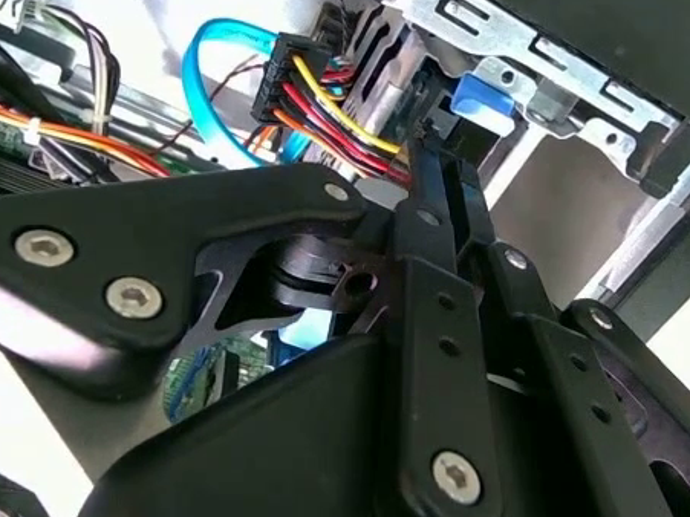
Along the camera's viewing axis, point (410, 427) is 3 in out.
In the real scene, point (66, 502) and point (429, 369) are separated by 2 in, point to point.
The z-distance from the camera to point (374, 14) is 9 in.
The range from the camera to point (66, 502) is 3 in.
